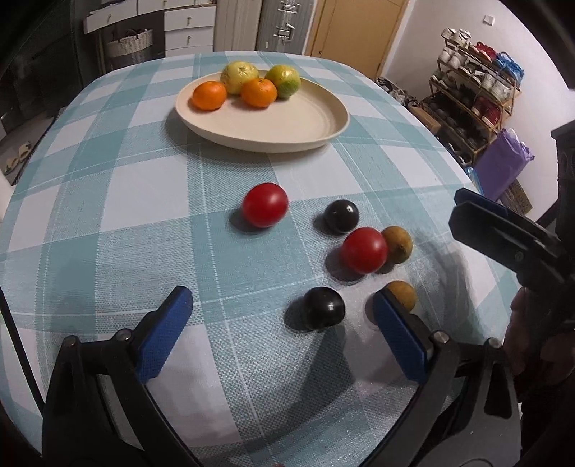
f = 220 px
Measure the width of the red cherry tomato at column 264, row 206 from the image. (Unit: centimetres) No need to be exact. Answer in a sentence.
Width-wise, the red cherry tomato at column 264, row 206 comes in at 3 centimetres.

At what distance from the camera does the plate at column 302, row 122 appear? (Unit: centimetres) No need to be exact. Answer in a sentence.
The z-distance from the camera to the plate at column 302, row 122 is 24 centimetres.

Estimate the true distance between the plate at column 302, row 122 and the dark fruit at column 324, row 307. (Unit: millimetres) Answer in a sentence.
distance from the plate at column 302, row 122 to the dark fruit at column 324, row 307 is roughly 208 millimetres

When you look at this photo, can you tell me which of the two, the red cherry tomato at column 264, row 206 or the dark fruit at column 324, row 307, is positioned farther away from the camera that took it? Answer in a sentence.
Of the two, the red cherry tomato at column 264, row 206 and the dark fruit at column 324, row 307, the farther is the red cherry tomato.

